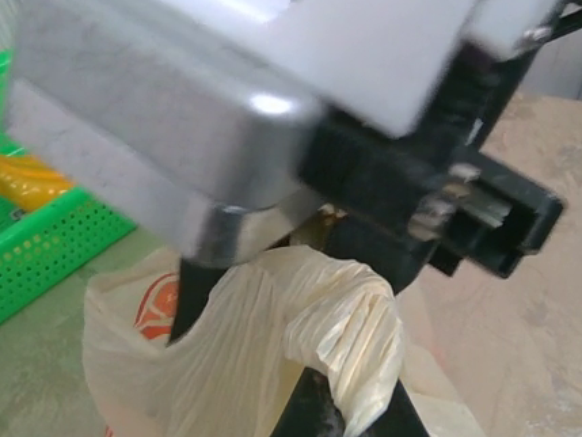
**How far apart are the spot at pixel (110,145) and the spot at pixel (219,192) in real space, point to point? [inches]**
Straight line: 0.6 inches.

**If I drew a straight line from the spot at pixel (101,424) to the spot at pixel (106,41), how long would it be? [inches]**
Just about 14.6 inches.

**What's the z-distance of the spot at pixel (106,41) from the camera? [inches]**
About 2.5 inches from the camera.

